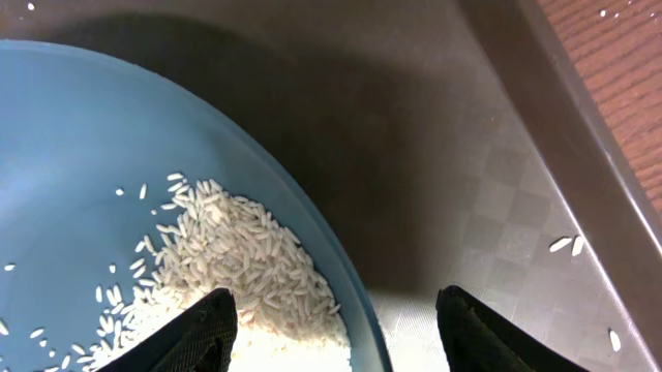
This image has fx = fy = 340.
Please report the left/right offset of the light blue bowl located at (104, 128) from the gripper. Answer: Left 3.2 inches.
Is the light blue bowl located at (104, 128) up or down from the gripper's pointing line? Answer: Up.
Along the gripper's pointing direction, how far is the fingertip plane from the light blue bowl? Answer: 1.8 inches.
